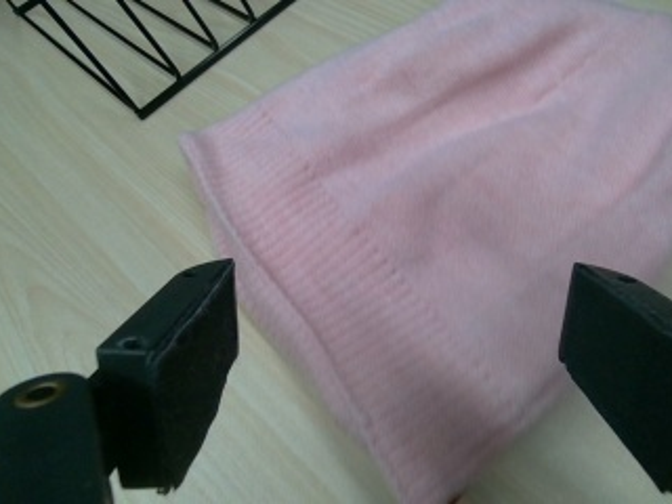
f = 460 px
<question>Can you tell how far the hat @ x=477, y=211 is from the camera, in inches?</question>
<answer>Approximately 6.8 inches.</answer>
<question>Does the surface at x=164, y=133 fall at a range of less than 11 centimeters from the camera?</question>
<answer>No.</answer>
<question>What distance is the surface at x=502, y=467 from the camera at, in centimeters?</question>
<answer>It's 15.1 centimeters away.</answer>
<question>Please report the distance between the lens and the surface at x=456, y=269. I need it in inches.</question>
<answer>Roughly 6.7 inches.</answer>
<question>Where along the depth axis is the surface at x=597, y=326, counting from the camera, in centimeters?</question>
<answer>It's 8.3 centimeters away.</answer>
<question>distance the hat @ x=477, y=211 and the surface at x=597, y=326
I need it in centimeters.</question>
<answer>Approximately 9.5 centimeters.</answer>
